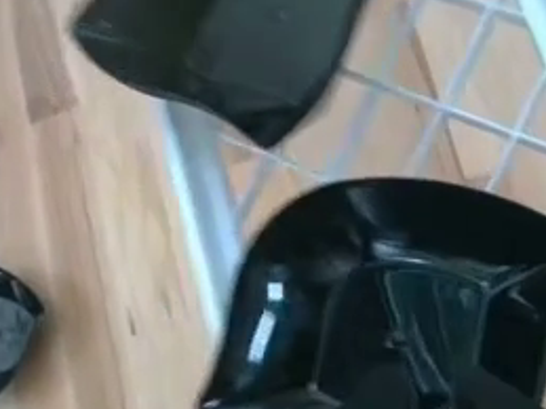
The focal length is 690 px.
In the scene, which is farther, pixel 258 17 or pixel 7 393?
pixel 7 393

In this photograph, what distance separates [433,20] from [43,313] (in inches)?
11.83

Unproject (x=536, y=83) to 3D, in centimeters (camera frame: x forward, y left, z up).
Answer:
(36.6, -14.4, 6.6)

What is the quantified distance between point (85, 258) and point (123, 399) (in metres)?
0.096

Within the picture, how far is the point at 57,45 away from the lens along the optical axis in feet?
1.679

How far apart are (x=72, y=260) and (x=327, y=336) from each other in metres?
0.316

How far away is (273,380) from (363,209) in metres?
0.052

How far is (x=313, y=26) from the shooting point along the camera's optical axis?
218 mm

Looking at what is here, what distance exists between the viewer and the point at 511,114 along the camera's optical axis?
366mm

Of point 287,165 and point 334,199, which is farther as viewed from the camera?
point 287,165

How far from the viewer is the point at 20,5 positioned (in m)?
0.536

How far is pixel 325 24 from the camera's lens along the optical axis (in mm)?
211

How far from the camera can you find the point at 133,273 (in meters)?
0.442

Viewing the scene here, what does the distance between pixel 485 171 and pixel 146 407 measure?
0.240 metres

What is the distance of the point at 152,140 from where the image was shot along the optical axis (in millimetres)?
460

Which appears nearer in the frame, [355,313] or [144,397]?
[355,313]

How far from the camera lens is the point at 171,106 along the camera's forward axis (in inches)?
9.80

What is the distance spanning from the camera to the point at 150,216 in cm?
44.7

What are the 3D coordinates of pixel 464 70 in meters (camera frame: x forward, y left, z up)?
(0.386, -0.109, 0.076)

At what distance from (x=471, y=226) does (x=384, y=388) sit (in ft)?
0.306

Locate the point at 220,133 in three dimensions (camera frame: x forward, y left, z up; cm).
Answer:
(25.6, 1.8, 2.5)

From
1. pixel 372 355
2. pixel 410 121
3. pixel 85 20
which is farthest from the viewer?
pixel 410 121

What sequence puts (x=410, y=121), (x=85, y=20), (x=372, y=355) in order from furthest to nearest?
1. (x=410, y=121)
2. (x=85, y=20)
3. (x=372, y=355)
